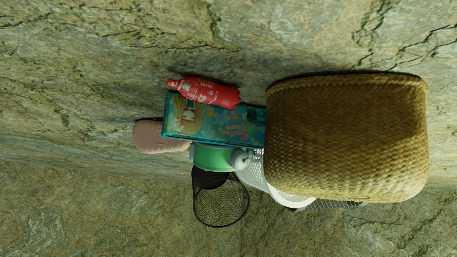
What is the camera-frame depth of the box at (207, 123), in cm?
69.0
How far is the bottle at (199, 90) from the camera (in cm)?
59.1
